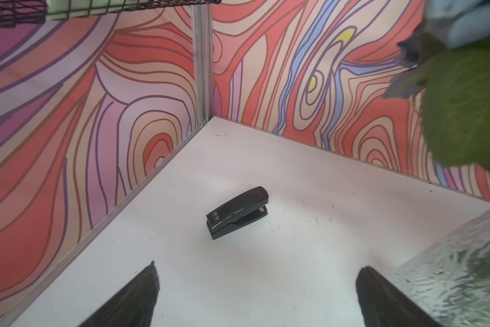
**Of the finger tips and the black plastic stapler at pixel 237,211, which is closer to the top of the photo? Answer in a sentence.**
The black plastic stapler at pixel 237,211 is closer to the top edge than the finger tips.

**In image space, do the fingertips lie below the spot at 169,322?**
No.

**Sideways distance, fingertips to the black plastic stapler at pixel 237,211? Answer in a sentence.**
To line the gripper up with the black plastic stapler at pixel 237,211, it needs to move 3cm to the left.

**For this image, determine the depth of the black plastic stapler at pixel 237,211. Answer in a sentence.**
Along the camera's viewing axis, the black plastic stapler at pixel 237,211 is 30cm out.

